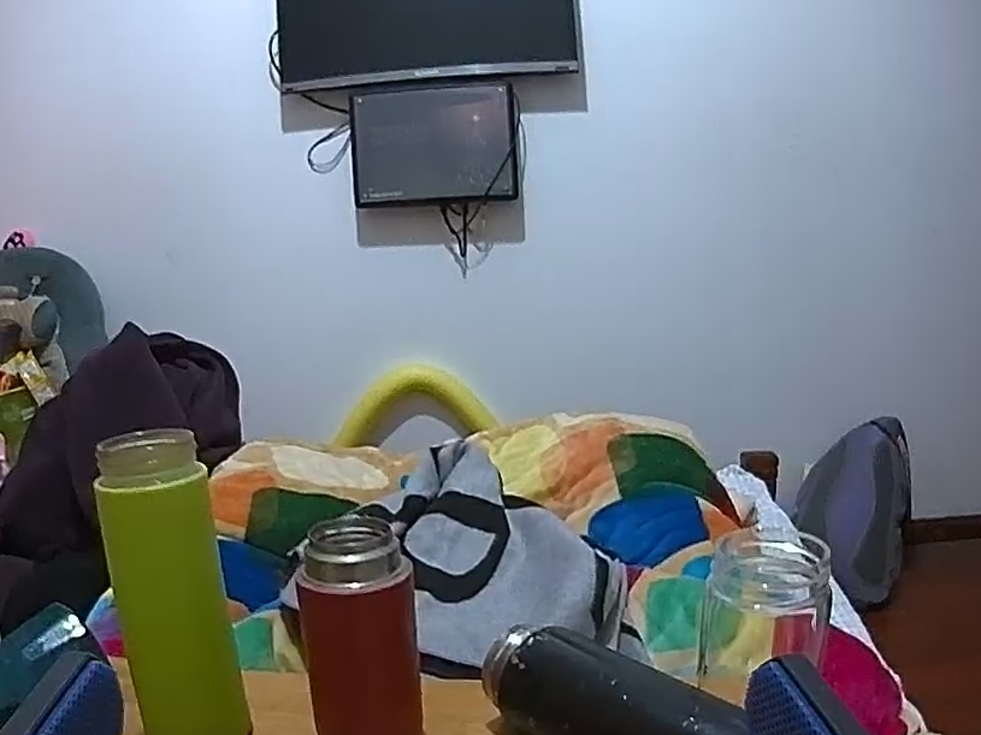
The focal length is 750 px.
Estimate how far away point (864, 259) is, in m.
1.673
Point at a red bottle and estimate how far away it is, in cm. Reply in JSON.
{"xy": [354, 581], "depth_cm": 35.9}
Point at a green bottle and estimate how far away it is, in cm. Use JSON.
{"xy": [153, 488], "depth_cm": 35.0}
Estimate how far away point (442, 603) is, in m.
0.631
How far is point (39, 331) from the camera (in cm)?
176.9
